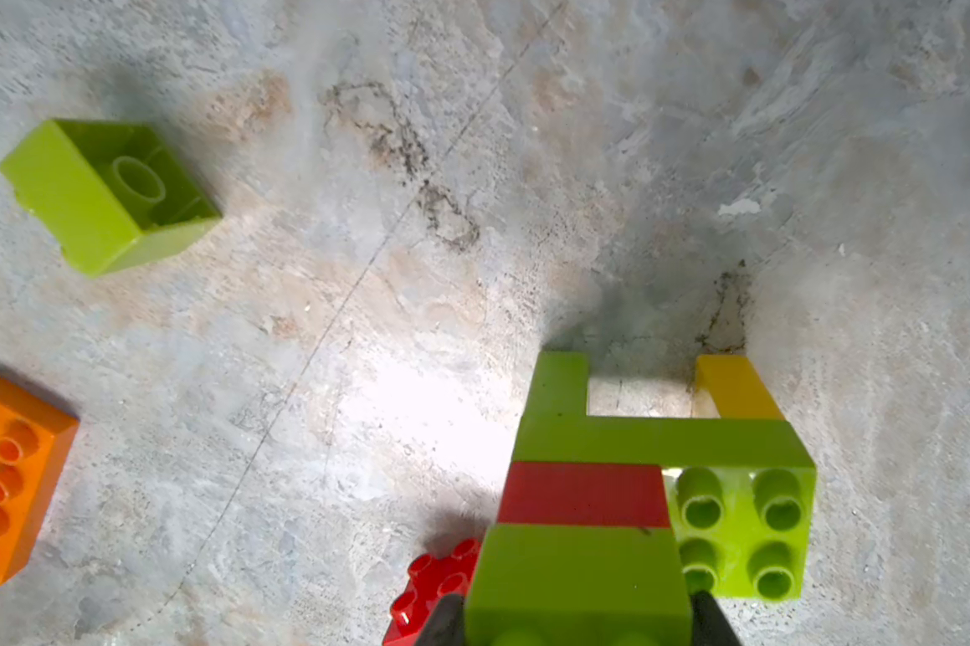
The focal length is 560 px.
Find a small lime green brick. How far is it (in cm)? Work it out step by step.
Location: (96, 176)
Opposite edges: (53, 234), (165, 145)
Apparent span = √((165 − 53)² + (234 − 145)²) = 143 px
Real span ≈ 3.5 cm
Depth = focal length × real span / apparent span = 560 × 3.5 / 143 = 13.7 cm
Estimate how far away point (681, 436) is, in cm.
12.7
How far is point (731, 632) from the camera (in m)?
0.084
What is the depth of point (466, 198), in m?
0.163
